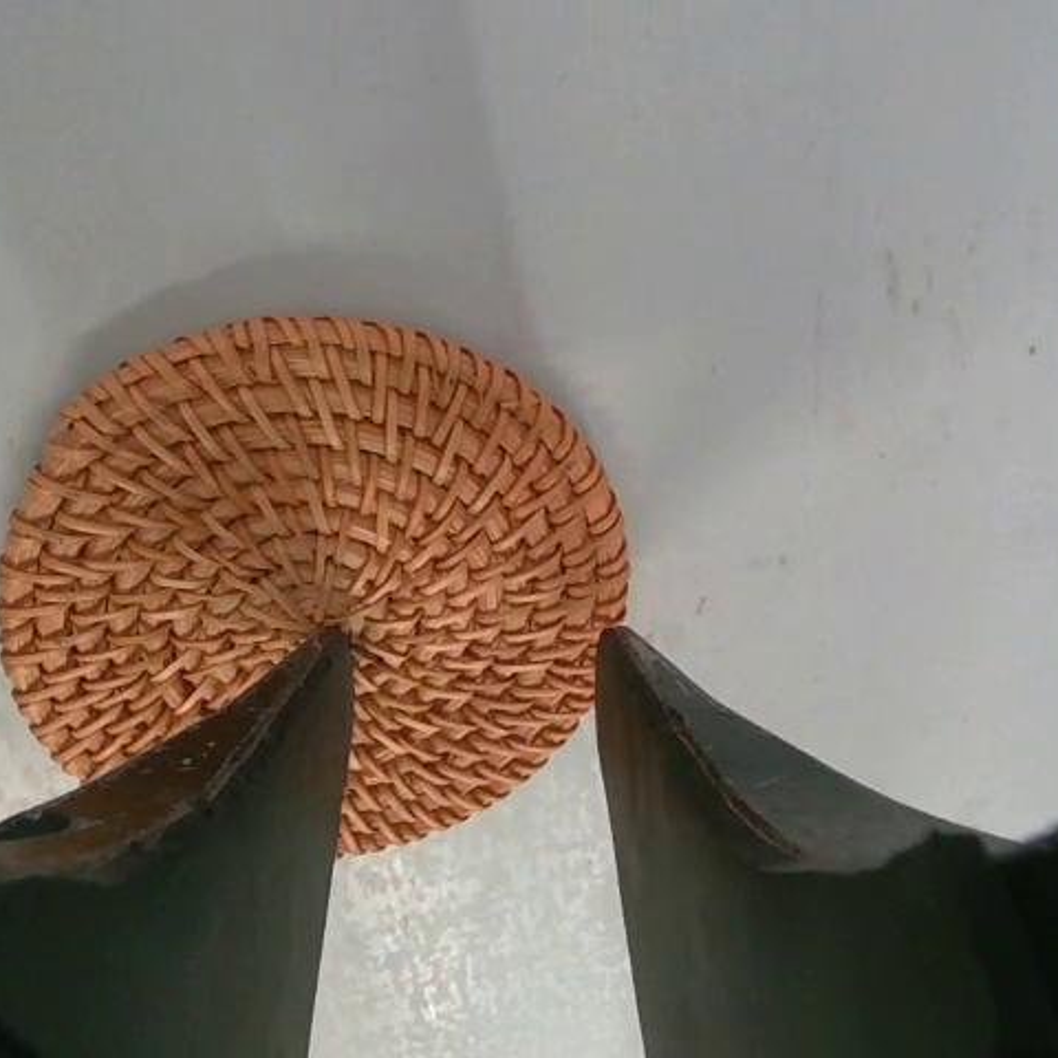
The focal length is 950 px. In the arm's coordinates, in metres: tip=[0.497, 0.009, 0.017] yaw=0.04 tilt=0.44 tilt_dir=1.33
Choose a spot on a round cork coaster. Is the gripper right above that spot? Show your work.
Round cork coaster: at (311, 474)
Going straight down, the gripper lands at: (464, 628)
Error right in the picture ≈ -0.022 m
Error up in the picture ≈ 0.028 m
Picture right, in the arm's axes = (cos(yaw), sin(yaw)) = (cos(0.04), sin(0.04)) = (0.999, 0.040)
Picture up, in the arm's axes = (-sin(yaw), cos(yaw)) = (-0.040, 0.999)
Move = error right * picture right + error up * picture up = -0.022 * (0.999, 0.040) + 0.028 * (-0.040, 0.999) = (-0.023, 0.027) m
Target = tip + move = (0.497, 0.009) + (-0.023, 0.027) = (0.474, 0.036) m
Length of the move = sqrt((-0.023)^2 + 0.027^2) = 0.035 m
Lined up (within 0.02 m)? 0.035 >= 0.02, so no
